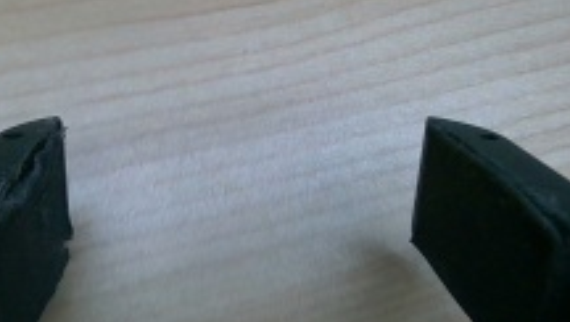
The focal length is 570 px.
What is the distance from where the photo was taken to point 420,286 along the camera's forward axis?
0.373 ft

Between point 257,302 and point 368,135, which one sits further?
point 368,135

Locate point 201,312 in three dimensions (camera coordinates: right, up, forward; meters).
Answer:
(-0.015, -0.027, 0.103)

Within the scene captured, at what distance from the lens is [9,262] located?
0.066m

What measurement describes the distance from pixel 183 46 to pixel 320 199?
0.046 metres

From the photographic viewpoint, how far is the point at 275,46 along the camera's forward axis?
133 mm

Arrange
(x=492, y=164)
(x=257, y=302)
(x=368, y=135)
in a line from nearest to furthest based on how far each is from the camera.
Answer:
(x=492, y=164)
(x=257, y=302)
(x=368, y=135)

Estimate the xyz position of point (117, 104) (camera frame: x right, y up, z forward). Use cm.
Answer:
(-3.6, 1.2, 11.8)

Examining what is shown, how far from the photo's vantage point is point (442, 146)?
0.092 metres

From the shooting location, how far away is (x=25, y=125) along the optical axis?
3.29 inches

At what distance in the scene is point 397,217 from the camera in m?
0.119

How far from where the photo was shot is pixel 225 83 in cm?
12.6

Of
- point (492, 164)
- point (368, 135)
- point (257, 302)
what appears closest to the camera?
point (492, 164)

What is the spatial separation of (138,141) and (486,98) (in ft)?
0.258

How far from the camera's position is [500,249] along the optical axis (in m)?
0.081

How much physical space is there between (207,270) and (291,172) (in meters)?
0.027

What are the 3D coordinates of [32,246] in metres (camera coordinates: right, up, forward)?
(-0.034, -0.012, 0.073)

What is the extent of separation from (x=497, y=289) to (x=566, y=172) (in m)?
0.061

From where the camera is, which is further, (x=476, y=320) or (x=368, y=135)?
(x=368, y=135)

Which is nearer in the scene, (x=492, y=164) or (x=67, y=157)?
(x=492, y=164)

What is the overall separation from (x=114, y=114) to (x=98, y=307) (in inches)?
1.57

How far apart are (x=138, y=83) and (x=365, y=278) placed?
6.1 centimetres

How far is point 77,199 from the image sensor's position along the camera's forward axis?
107 millimetres
